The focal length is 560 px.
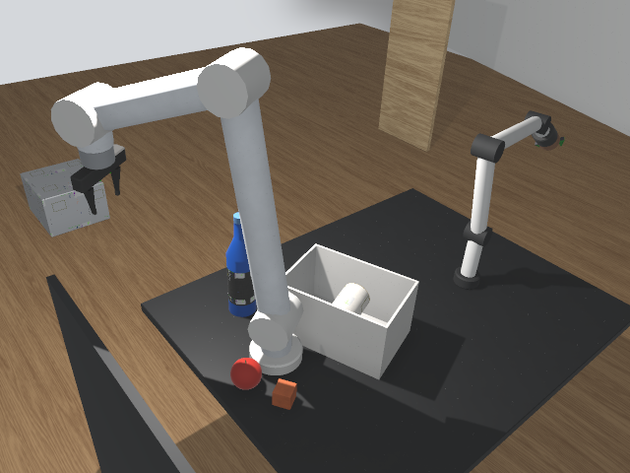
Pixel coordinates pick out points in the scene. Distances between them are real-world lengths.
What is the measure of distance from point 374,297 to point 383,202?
63.5 cm

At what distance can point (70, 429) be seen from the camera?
79.61 inches

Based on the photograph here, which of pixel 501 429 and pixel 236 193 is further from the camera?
pixel 501 429

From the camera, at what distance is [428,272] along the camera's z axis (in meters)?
1.728

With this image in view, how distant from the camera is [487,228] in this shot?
1570mm

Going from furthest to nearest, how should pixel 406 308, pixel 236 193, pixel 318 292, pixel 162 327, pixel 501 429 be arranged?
pixel 318 292
pixel 162 327
pixel 406 308
pixel 501 429
pixel 236 193

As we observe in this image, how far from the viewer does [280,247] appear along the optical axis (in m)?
1.224

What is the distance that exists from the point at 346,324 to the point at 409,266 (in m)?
0.487

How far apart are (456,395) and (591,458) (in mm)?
1033

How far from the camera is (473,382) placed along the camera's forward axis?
1370mm

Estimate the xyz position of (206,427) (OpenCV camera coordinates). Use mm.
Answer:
(-397, 695, 2054)

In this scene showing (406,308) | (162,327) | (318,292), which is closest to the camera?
(406,308)

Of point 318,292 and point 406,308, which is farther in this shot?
point 318,292

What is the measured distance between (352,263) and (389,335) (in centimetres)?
25.0

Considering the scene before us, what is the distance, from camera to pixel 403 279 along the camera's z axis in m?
1.429

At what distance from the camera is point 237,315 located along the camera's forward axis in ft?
5.003

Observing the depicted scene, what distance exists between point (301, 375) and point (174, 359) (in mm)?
1114

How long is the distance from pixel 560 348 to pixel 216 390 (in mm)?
895

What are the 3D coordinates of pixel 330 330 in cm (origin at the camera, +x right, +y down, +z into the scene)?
(3.7, 22.8, 136.8)

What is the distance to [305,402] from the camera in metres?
1.298

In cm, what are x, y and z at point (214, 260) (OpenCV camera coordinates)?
(-51.7, 12.4, 288.6)

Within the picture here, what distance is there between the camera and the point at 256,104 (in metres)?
1.054

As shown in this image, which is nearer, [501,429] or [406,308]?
[501,429]
